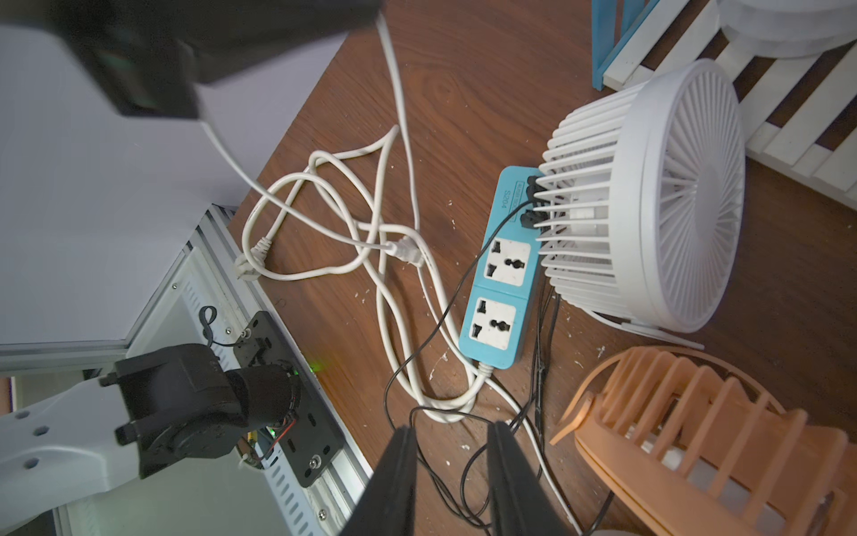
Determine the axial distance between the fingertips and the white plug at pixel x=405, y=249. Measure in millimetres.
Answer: 223
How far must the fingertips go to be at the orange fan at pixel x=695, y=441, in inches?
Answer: 4.3
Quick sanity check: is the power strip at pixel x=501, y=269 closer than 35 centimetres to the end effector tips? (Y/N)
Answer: Y
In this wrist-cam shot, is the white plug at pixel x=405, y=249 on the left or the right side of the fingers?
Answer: left
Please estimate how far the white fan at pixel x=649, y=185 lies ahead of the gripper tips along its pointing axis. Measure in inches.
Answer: 2.6
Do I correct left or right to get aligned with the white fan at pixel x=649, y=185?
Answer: right
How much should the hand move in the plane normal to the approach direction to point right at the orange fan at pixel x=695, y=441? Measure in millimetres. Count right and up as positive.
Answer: [104, -27]
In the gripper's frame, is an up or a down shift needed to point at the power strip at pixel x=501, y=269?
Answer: down
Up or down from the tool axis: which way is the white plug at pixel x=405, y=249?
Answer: down
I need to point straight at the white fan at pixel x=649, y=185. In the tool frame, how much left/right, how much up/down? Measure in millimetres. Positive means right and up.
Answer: [85, 61]
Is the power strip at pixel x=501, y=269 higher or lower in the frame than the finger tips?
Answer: higher
